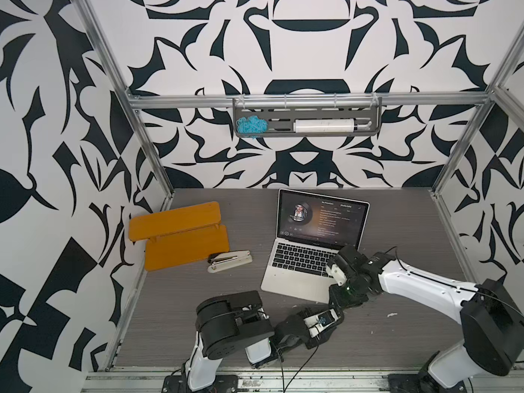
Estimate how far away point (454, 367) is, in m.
0.56
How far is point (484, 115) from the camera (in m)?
0.97
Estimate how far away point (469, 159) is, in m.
1.06
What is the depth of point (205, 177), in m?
1.21
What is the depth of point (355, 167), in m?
1.19
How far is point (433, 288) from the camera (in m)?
0.52
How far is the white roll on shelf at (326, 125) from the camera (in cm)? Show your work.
Physical size ≈ 20.5 cm
Endpoints: (294, 125), (358, 125)
Size in pixels = 358 - 294 = 64 px
Focal length ≈ 280 px
Distance = focal length × physical size / size in pixels = 280 × 20.5 / 64 = 89.7 cm
